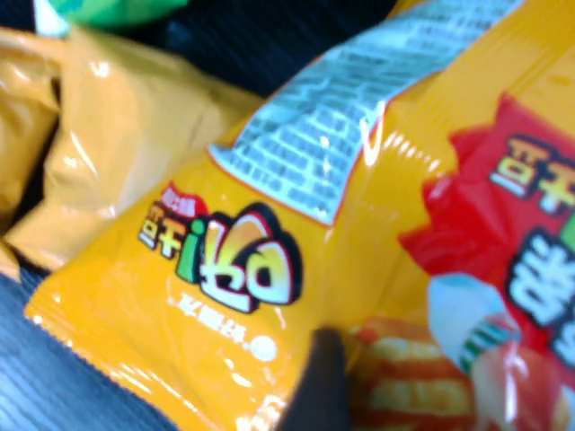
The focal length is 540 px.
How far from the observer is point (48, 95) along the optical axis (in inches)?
8.15

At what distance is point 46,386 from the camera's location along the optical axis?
0.712 feet

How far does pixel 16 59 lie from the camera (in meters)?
0.208

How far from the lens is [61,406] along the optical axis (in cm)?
21.7
